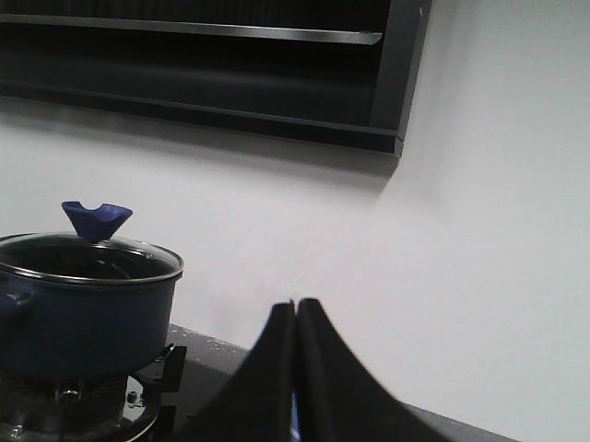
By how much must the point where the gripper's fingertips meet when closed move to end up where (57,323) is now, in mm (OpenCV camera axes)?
(-180, 52, 222)

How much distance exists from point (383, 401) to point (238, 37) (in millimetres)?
592

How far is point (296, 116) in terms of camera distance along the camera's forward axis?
0.589 meters

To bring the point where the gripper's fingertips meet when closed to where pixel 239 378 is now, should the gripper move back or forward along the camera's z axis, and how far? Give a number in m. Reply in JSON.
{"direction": "back", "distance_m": 0.039}

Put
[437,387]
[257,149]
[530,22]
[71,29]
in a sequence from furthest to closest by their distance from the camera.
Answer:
[71,29] → [257,149] → [437,387] → [530,22]

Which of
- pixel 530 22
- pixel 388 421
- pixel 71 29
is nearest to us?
pixel 388 421

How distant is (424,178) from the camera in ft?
1.865

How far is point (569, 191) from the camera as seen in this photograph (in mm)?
516

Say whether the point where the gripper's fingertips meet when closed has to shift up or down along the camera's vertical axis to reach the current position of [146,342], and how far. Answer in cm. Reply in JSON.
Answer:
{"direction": "down", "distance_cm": 8.2}

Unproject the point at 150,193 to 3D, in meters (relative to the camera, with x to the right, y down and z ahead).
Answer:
(-0.234, -0.028, 0.717)

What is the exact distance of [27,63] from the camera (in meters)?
0.758

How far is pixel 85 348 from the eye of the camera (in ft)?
1.150

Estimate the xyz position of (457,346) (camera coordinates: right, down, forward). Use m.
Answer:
(0.197, 0.168, 0.564)

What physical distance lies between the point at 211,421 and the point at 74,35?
2.653ft

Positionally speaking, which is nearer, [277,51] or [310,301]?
[310,301]

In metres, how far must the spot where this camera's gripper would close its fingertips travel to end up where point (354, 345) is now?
0.520

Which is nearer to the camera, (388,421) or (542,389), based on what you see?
(388,421)

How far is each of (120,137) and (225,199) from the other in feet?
0.708

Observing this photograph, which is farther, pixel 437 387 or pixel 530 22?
pixel 437 387

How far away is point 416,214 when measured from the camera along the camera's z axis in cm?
57.4

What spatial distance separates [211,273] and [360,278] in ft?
0.753

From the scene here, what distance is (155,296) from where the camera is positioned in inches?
15.40

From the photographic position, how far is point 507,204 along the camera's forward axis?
538mm

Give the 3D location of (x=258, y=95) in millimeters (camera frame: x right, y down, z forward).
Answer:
(-54, -158, 613)

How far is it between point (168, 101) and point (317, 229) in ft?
0.901

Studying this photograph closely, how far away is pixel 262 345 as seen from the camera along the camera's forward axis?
0.290 feet

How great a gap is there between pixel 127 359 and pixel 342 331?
313 millimetres
